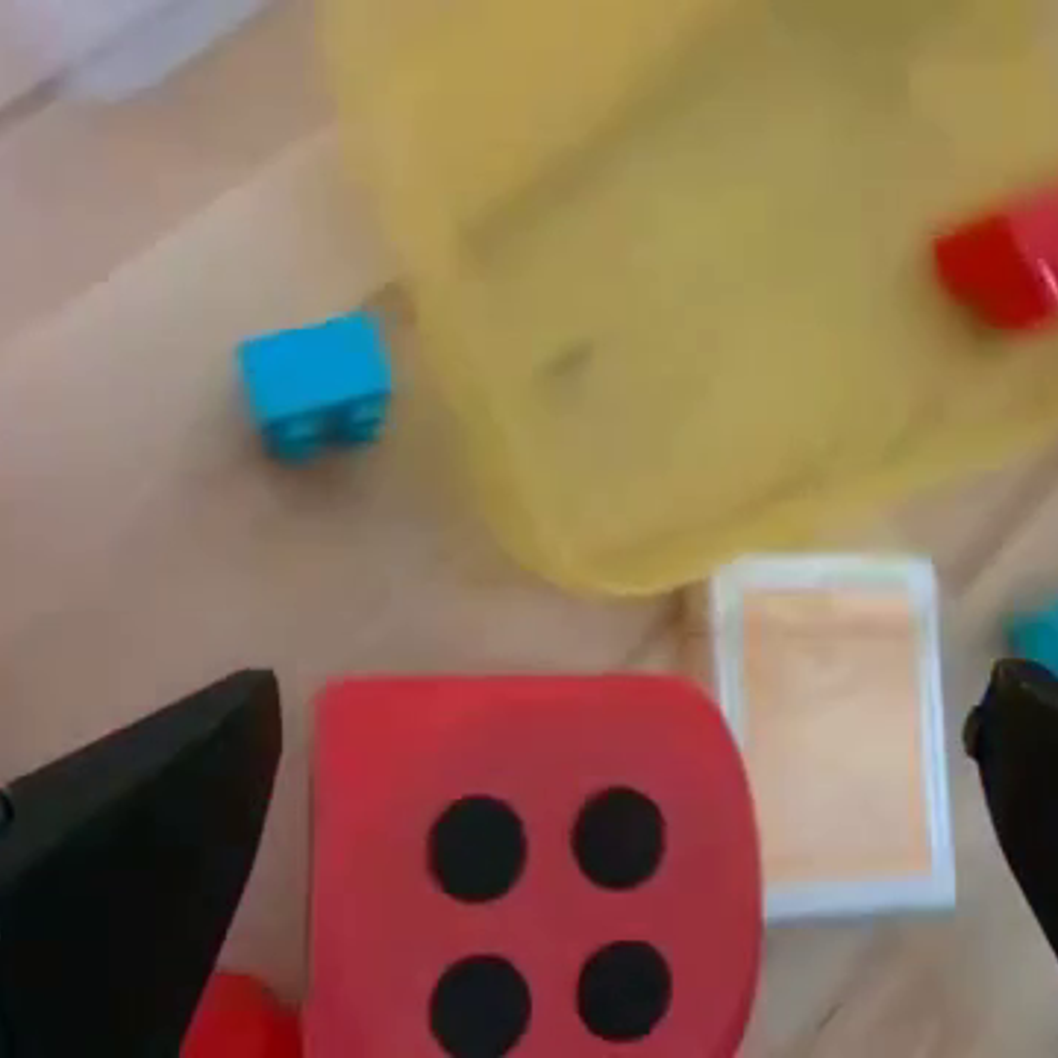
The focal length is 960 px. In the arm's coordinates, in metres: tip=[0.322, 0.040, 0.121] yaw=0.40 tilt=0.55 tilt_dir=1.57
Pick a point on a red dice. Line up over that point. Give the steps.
Red dice: at (536, 847)
Going straight down, the gripper lands at: (525, 700)
Gap right in the image ≈ 0.000 m
Gap up in the image ≈ -0.024 m
Image right, in the arm's axes = (cos(yaw), sin(yaw)) = (cos(0.40), sin(0.40)) = (0.921, 0.389)
Image up, in the arm's axes = (-sin(yaw), cos(yaw)) = (-0.389, 0.921)
Move = gap right × image right + gap up × image up = 0.000 × (0.921, 0.389) + (-0.024) × (-0.389, 0.921) = (0.009, -0.022) m
Goal = tip + move = (0.322, 0.040) + (0.009, -0.022) = (0.331, 0.018) m
Distance to move = √(0.009² + (-0.022)²) = 0.024 m
Lined up before moving (within 0.02 m)? 0.024 ≥ 0.02, so no
